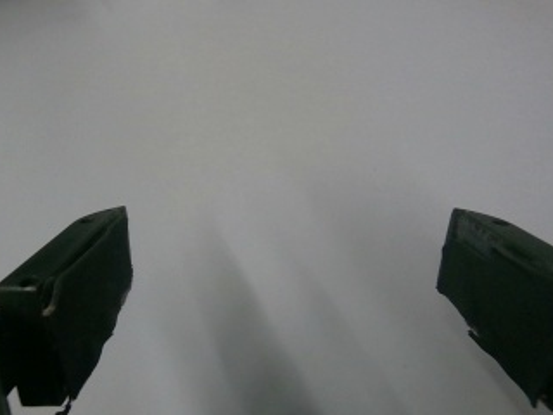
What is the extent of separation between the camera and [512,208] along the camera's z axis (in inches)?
6.53

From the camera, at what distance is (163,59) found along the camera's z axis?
9.95 inches

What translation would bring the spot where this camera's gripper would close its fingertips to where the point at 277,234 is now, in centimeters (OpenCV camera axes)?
(0.0, 0.6, 5.6)

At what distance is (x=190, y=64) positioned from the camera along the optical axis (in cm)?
24.6

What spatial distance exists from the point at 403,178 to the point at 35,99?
0.799 ft

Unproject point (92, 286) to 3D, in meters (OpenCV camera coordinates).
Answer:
(-0.036, 0.016, 0.071)

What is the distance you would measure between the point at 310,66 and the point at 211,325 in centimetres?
16.4

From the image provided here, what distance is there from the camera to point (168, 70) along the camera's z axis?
0.24 meters

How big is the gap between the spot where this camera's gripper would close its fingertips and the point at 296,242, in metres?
0.05

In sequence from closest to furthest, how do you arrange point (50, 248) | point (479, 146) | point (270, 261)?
point (50, 248), point (270, 261), point (479, 146)

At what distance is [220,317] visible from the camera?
15.1 cm

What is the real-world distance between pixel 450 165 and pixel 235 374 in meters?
0.13

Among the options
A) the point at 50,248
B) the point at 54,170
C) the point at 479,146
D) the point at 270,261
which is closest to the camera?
the point at 50,248

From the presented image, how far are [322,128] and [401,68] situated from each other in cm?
6.5

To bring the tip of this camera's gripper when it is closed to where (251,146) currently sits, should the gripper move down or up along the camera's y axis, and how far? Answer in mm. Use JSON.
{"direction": "up", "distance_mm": 39}

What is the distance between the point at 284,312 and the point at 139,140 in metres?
0.13

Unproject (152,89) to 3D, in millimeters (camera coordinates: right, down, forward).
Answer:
(-80, -76, 236)

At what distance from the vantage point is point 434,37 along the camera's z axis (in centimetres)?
23.6

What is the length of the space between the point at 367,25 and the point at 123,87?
165 millimetres

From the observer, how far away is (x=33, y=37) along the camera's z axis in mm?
295

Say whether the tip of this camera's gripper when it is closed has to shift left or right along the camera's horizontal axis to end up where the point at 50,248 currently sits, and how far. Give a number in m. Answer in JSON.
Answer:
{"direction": "left", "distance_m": 0.043}

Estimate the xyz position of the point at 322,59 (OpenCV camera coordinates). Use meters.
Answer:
(0.028, -0.091, 0.234)

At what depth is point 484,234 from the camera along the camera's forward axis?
8.2 cm

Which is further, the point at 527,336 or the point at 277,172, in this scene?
the point at 277,172

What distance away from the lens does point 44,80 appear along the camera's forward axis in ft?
0.84

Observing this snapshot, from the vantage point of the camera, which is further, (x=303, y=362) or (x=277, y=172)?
(x=277, y=172)

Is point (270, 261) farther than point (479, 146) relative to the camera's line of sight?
No
